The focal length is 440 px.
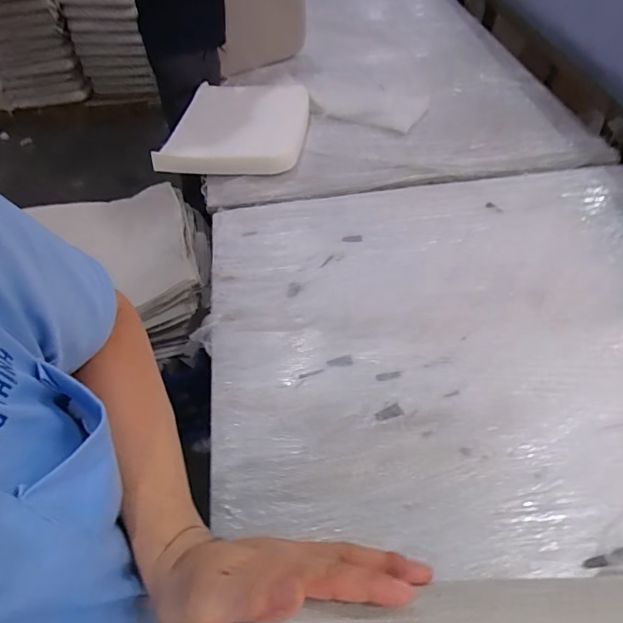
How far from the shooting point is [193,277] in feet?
3.567

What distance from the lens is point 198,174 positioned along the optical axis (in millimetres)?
1305

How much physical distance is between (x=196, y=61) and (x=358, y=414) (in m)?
1.364

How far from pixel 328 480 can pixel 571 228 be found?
2.862 ft

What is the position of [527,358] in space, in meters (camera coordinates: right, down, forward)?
(0.428, 0.094, 0.879)

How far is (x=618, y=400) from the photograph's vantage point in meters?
0.806

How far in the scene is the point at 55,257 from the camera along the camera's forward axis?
0.315 m

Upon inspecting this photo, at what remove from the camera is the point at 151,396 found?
391 mm

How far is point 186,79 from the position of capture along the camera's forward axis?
1600 millimetres

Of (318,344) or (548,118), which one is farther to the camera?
(548,118)

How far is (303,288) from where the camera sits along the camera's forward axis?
1020 millimetres

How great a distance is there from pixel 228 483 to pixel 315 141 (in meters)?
1.082

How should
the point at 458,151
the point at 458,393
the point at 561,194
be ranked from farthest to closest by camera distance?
the point at 458,151 → the point at 561,194 → the point at 458,393

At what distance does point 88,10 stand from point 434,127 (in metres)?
1.997

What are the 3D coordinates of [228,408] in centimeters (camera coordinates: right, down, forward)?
(-16.1, 18.6, 85.2)

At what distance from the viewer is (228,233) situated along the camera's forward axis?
3.788 ft

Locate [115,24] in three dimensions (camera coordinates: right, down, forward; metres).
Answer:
(-1.011, -1.479, 2.287)

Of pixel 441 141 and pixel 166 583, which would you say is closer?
pixel 166 583

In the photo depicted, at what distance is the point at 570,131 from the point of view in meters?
1.390

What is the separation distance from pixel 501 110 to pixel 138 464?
1.542 meters

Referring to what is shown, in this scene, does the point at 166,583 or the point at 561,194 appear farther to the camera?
the point at 561,194

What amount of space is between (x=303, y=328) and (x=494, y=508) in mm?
483

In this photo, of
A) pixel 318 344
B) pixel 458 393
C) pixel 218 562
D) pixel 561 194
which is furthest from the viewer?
pixel 561 194
